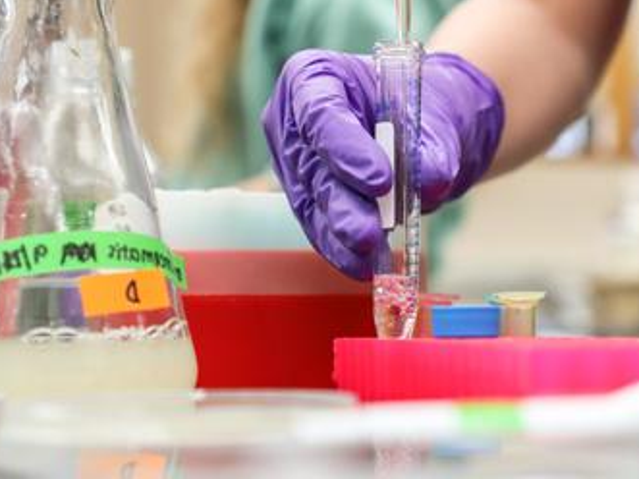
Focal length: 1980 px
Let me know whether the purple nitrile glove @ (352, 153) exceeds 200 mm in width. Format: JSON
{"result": false}
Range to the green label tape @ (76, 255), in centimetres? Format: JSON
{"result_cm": 59.6}
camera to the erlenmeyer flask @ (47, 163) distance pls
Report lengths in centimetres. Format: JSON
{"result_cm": 62.2}
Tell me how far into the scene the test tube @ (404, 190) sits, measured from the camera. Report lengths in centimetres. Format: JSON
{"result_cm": 71.7}
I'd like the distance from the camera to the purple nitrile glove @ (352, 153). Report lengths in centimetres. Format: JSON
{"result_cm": 71.3}
